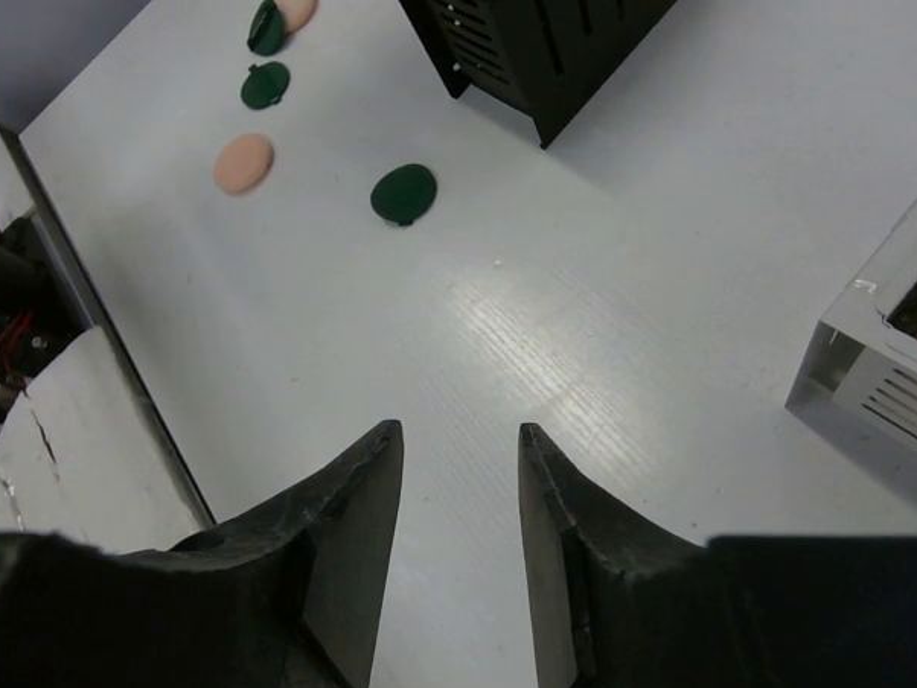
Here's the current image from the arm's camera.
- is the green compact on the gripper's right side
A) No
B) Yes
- A) No
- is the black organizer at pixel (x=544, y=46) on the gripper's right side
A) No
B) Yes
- B) Yes
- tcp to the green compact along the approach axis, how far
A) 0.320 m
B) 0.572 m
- A) 0.320 m
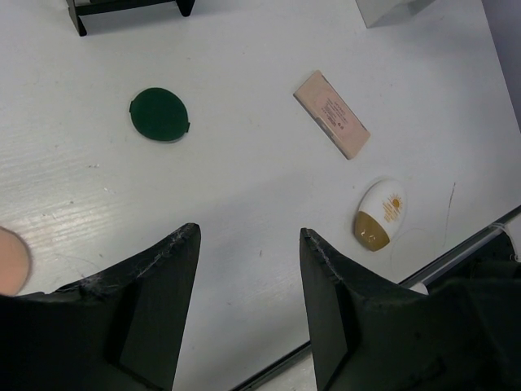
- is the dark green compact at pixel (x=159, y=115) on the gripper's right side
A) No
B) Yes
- A) No
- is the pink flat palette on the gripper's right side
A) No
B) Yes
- B) Yes
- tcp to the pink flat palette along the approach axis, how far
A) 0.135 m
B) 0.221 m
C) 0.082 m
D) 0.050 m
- B) 0.221 m
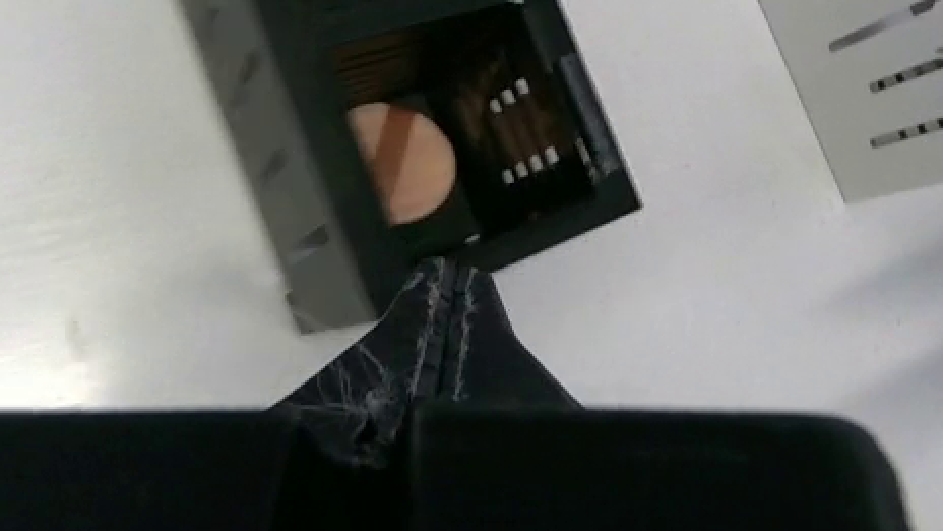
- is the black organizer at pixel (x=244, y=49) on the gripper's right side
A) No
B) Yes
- A) No
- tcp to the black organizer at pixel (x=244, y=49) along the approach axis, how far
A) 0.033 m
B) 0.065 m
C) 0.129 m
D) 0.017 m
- C) 0.129 m
